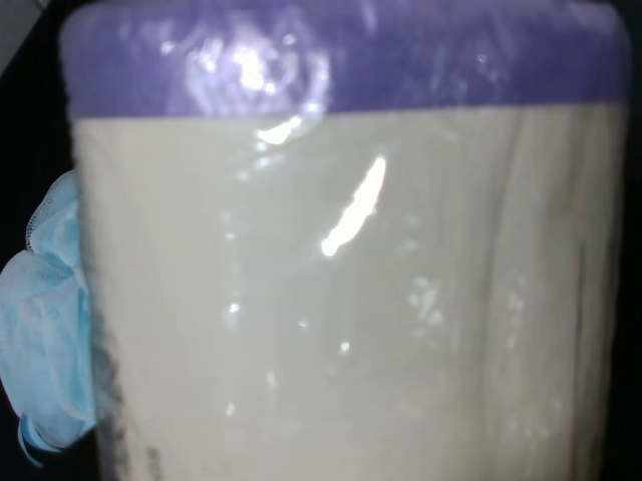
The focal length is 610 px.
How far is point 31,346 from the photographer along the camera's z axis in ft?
0.945

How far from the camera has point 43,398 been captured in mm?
296

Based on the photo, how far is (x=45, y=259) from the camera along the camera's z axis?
0.308 meters

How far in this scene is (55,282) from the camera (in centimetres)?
29.5

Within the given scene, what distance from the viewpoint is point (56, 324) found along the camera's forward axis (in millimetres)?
281

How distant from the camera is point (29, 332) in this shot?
287mm
